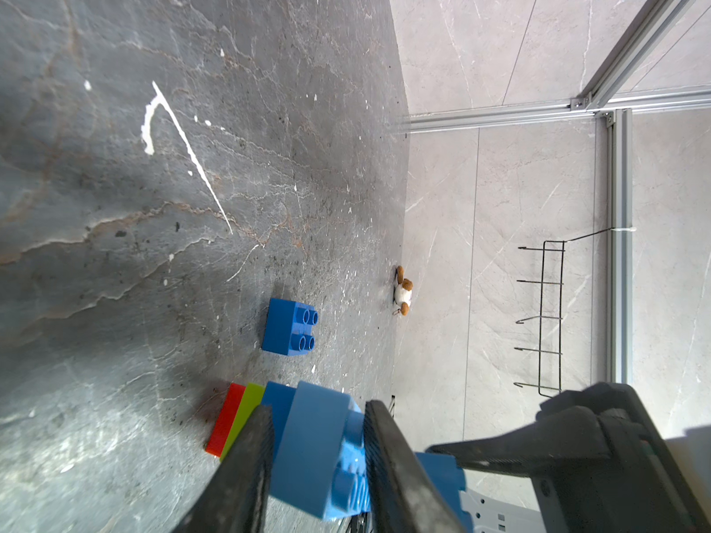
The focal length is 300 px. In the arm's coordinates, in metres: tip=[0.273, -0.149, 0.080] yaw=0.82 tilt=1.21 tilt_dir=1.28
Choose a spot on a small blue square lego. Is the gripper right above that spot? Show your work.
Small blue square lego: at (290, 320)
Where the gripper would land: (317, 423)
Offset right in the image ≈ 0.080 m, after correcting for the viewing angle (in raw pixels, the point is left of the landing spot)
Offset up in the image ≈ 0.009 m
Image right, in the arm's axes = (cos(yaw), sin(yaw)) = (cos(0.82), sin(0.82)) = (0.682, 0.731)
Image up, in the arm's axes = (-sin(yaw), cos(yaw)) = (-0.731, 0.682)
Move = offset right × image right + offset up × image up = 0.080 × (0.682, 0.731) + 0.009 × (-0.731, 0.682) = (0.048, 0.065) m
Goal = tip + move = (0.273, -0.149) + (0.048, 0.065) = (0.321, -0.084) m
Length of the move = √(0.048² + 0.065²) = 0.081 m
Lined up (within 0.02 m)? 0.081 ≥ 0.02, so no
